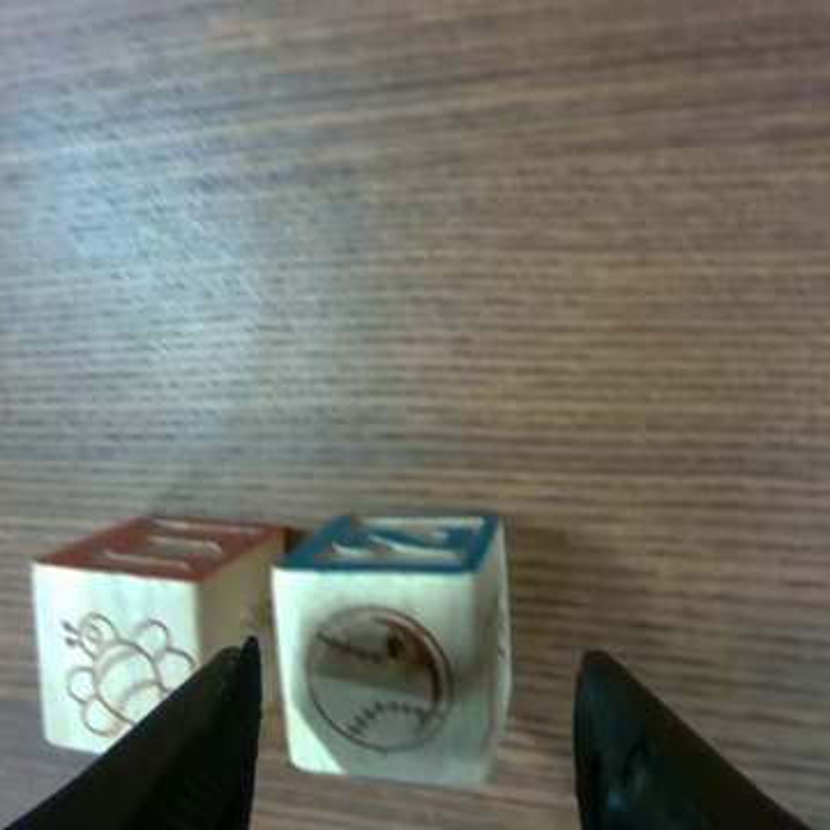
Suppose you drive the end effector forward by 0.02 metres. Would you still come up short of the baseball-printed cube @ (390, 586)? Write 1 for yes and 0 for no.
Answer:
0
